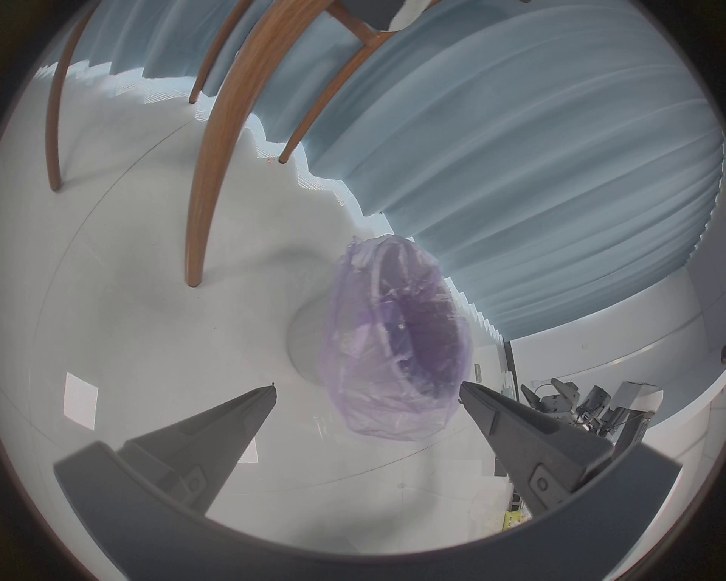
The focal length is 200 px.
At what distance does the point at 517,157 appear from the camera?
1.350 ft

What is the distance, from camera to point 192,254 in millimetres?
185

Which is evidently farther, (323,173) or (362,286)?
(323,173)

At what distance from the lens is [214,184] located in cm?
12.4

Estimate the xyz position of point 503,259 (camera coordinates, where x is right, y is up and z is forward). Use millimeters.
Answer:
(699, 155, 842)

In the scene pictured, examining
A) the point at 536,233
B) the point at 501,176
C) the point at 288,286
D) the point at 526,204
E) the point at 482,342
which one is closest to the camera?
the point at 288,286

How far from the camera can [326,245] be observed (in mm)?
509

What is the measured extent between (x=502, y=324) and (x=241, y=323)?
1.988 m

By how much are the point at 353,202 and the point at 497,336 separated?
208.3 centimetres

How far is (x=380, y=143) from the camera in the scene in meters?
0.499

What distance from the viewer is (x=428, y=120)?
1.342 ft

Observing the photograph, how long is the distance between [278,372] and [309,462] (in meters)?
0.183

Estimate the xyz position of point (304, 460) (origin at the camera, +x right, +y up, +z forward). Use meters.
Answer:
(-0.107, -0.310, 0.277)

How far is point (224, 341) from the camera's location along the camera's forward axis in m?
0.269

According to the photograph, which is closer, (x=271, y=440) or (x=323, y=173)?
(x=271, y=440)

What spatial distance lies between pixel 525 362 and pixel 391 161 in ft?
8.494

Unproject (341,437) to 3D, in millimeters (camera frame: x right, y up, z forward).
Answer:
(-45, -306, 347)

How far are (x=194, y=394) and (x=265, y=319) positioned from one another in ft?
0.569

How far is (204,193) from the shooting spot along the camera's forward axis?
12.4 cm

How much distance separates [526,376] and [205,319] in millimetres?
2832

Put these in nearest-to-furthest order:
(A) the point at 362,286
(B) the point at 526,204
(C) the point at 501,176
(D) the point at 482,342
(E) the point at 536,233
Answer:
(A) the point at 362,286 < (C) the point at 501,176 < (B) the point at 526,204 < (E) the point at 536,233 < (D) the point at 482,342

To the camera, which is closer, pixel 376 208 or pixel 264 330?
pixel 264 330

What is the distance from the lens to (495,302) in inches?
47.32
